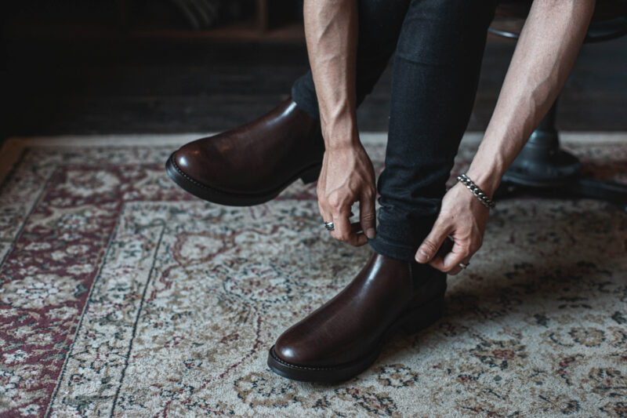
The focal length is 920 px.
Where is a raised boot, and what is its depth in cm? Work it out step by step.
Pixel: (251, 158)
Endpoints: (175, 182), (320, 138)
Size in the image = sqrt((320 - 175)^2 + (182 - 138)^2) = 152 px
Real size: about 22.3 cm
Distance = focal length * real size / size in the image = 920 * 22.3 / 152 = 135.0 cm
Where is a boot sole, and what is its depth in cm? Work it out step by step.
Pixel: (365, 361)
Endpoints: (277, 374), (442, 311)
Size in the image = sqrt((442 - 277)^2 + (374 - 311)^2) = 177 px
Real size: about 23.1 cm
Distance = focal length * real size / size in the image = 920 * 23.1 / 177 = 120.1 cm
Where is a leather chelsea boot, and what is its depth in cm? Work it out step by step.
Pixel: (360, 321)
Endpoints: (276, 372), (440, 272)
Size in the image = sqrt((440 - 276)^2 + (372 - 272)^2) = 192 px
Real size: about 25.6 cm
Distance = focal length * real size / size in the image = 920 * 25.6 / 192 = 122.7 cm
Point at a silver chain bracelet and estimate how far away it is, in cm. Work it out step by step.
Pixel: (476, 190)
Endpoints: (459, 175), (493, 208)
Size in the image = sqrt((493 - 459)^2 + (208 - 175)^2) = 47 px
Real size: about 6.1 cm
Distance = focal length * real size / size in the image = 920 * 6.1 / 47 = 119.4 cm
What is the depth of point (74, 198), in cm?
167.5
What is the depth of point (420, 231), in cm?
121.2
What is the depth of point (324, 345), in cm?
118.6
